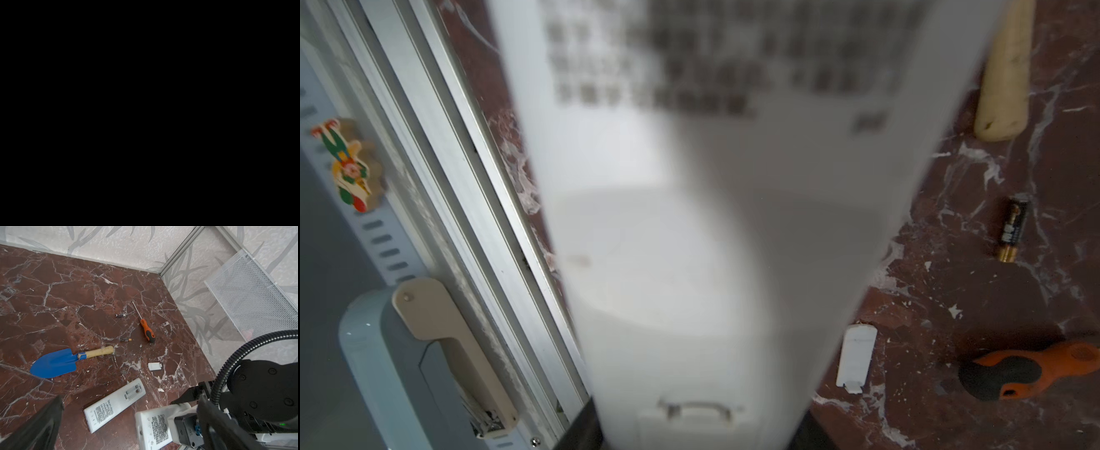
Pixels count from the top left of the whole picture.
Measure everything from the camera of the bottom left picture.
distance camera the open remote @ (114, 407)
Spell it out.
Thirty-five centimetres.

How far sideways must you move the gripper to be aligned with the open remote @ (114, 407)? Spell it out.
Three centimetres left.

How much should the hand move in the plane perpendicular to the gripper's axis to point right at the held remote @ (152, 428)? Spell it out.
Four centimetres right; thirteen centimetres down.

